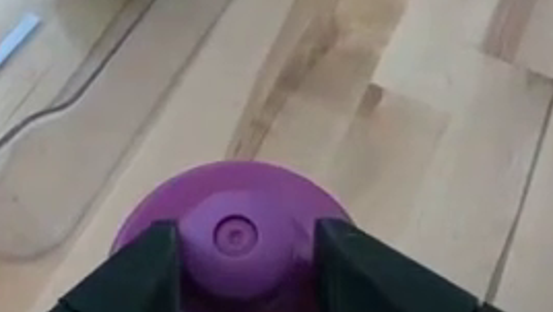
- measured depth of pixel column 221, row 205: 4.4 inches
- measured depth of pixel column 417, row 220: 12.5 inches
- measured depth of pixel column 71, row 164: 12.7 inches
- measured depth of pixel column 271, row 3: 15.0 inches
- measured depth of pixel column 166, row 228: 3.9 inches
